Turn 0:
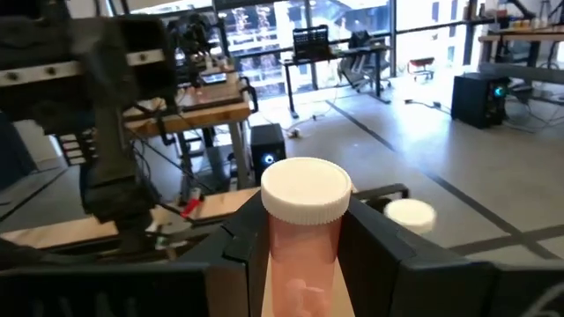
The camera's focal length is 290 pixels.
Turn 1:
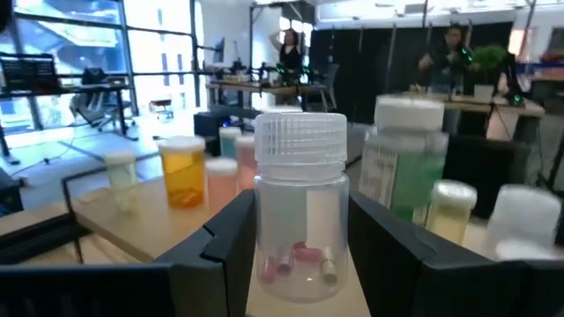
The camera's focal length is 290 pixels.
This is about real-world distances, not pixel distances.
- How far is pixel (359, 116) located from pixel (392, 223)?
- About 433.0 centimeters.
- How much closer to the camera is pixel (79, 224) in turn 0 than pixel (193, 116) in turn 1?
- 304.6 centimeters.
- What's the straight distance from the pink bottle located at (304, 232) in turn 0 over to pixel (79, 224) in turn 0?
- About 66.0 centimeters.
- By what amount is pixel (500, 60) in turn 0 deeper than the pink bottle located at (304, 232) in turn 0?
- About 300.5 centimeters.
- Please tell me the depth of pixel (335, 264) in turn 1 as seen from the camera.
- About 9.5 centimeters.
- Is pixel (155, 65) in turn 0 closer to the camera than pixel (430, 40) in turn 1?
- Yes.
